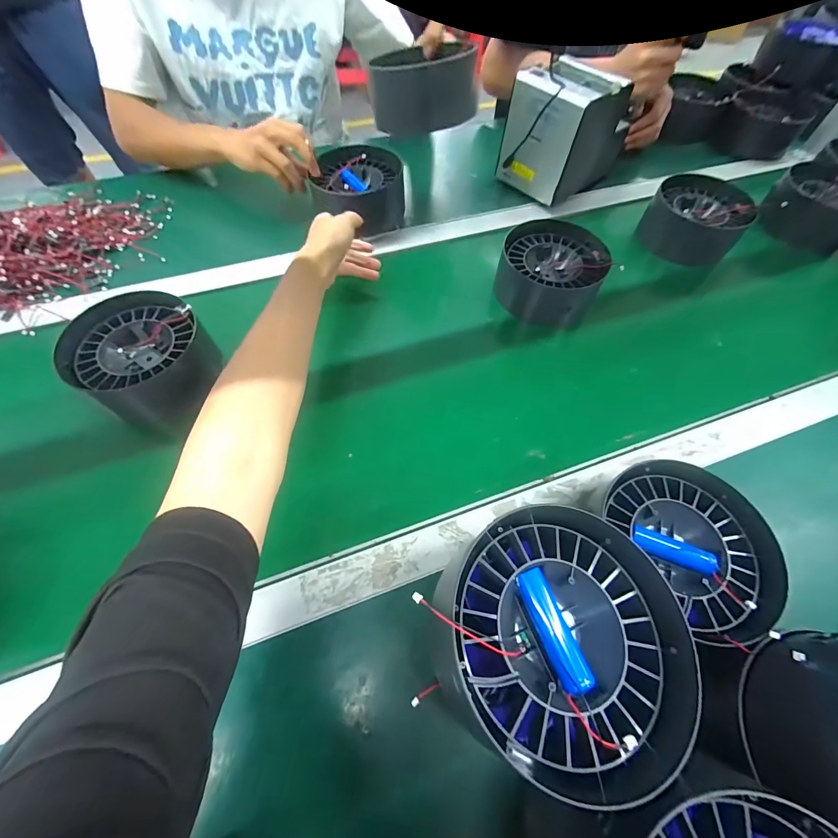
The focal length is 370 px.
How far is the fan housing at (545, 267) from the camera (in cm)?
53.2
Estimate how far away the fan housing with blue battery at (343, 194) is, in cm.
57.0
